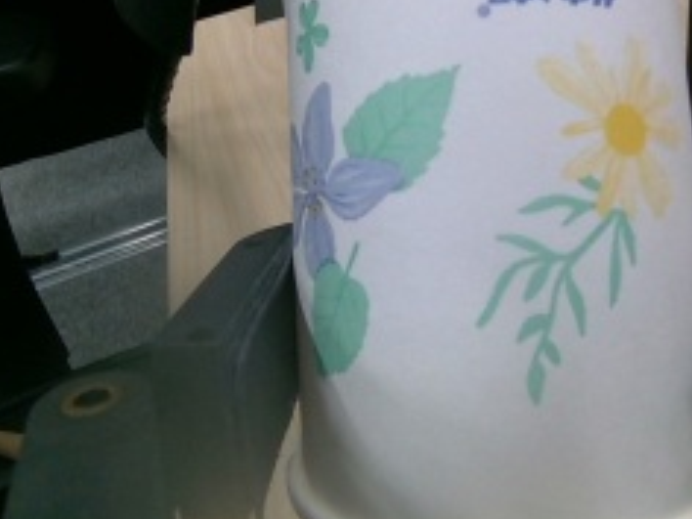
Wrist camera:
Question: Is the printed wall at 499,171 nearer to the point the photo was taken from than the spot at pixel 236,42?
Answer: Yep

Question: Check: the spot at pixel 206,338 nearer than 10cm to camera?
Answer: Yep

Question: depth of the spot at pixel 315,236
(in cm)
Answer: 6.9cm

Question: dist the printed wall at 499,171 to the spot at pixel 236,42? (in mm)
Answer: 388mm

